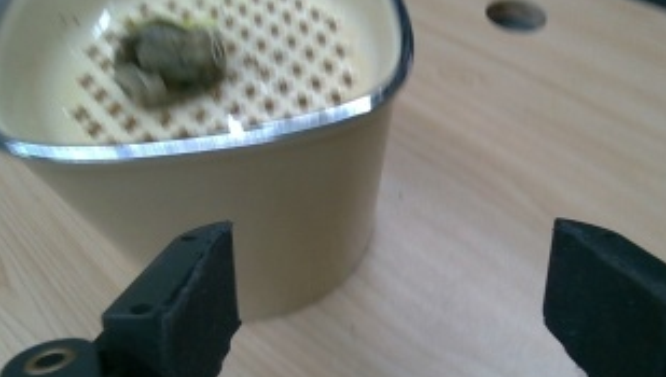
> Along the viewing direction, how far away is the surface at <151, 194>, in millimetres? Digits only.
150
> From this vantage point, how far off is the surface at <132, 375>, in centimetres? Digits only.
6.5
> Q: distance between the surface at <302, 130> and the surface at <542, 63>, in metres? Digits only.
0.279
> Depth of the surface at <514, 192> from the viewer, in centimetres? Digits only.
27.7
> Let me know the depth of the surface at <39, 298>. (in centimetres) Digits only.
24.5
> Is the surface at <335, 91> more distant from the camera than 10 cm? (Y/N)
Y
